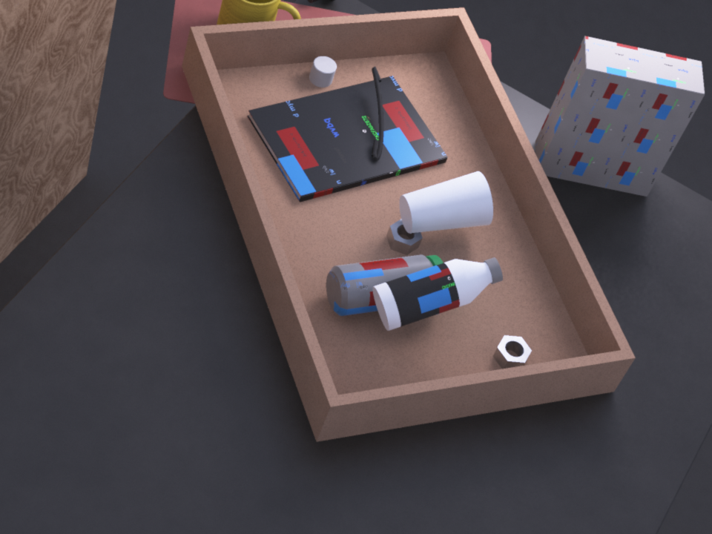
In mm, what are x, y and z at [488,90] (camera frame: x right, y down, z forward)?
(180, -239, 2340)

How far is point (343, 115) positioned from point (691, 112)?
0.460 metres

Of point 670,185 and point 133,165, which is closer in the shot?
point 670,185

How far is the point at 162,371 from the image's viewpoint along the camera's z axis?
79.30 inches

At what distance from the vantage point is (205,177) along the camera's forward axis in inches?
87.03

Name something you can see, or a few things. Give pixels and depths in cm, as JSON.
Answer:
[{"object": "book", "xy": [344, 137], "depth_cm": 228.9}, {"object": "nut", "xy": [515, 347], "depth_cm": 214.2}]

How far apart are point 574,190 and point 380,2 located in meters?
1.291

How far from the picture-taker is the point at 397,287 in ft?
6.719

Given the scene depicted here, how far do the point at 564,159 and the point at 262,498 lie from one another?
26.74 inches

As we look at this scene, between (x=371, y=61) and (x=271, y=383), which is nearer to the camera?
(x=271, y=383)

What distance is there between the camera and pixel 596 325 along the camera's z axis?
2143mm

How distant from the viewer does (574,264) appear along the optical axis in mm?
2177

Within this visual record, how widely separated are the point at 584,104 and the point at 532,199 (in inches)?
5.50

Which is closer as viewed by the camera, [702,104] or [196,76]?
[196,76]

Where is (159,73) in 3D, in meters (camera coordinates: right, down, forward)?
(-0.373, -0.367, 3.273)

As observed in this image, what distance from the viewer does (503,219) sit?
89.82 inches

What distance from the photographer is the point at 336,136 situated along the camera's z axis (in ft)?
7.500

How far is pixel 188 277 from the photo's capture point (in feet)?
6.912
